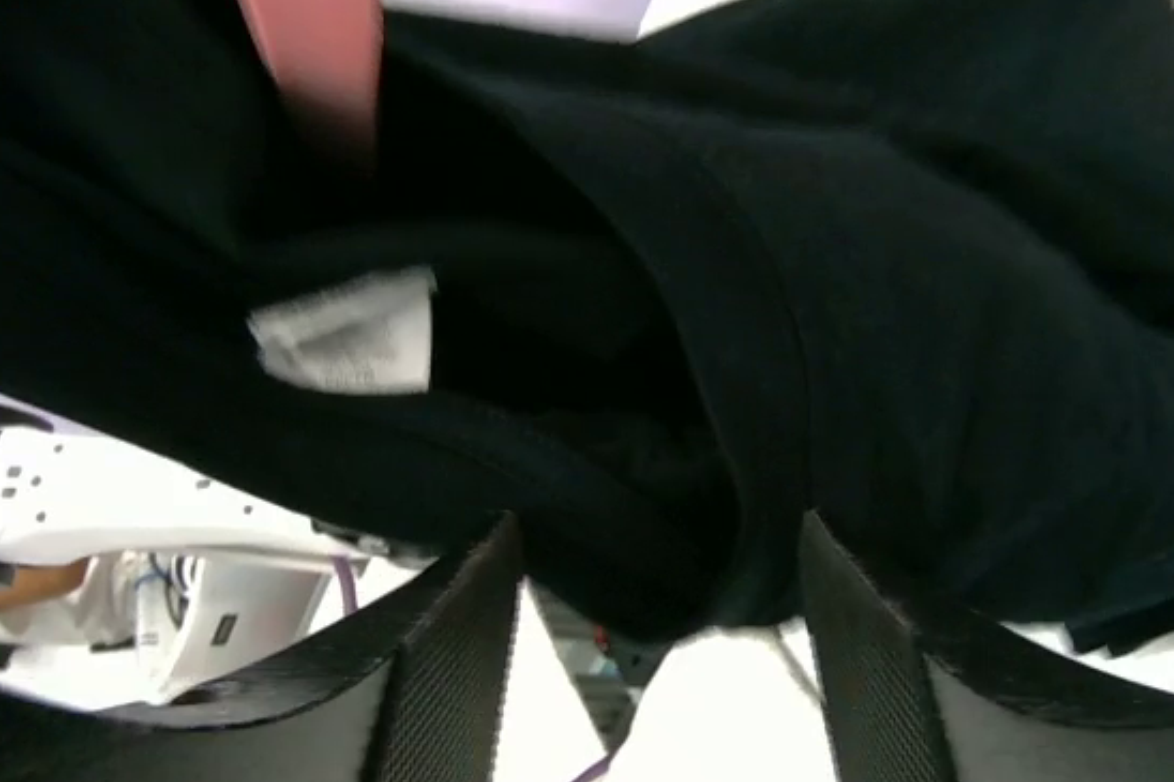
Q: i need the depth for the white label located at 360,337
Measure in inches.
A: 5.1 in
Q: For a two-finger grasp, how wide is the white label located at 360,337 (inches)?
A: 0.7 in
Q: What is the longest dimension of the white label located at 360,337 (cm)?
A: 2.6 cm
